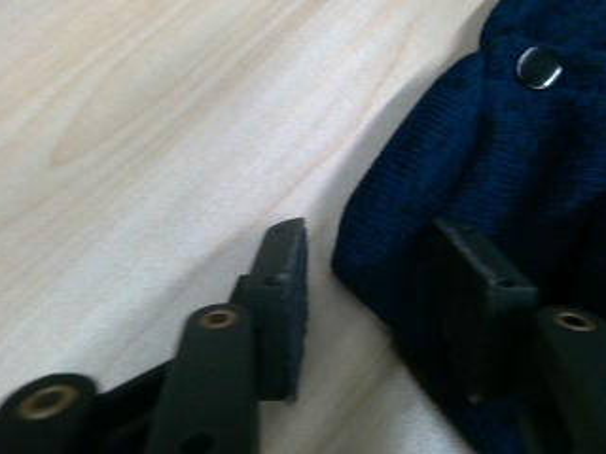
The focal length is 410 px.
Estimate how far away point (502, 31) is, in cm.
11.6
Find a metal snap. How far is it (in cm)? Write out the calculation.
Position in the image: (540, 65)
Opposite edges: (522, 52), (554, 85)
Size in pixels = sqrt((554 - 522)^2 + (85 - 52)^2) = 46 px
Physical size: about 1.2 cm
Depth = focal length * physical size / size in pixels = 410 * 1.2 / 46 = 10.7 cm
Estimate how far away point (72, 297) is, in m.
0.105
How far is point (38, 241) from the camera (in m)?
0.108
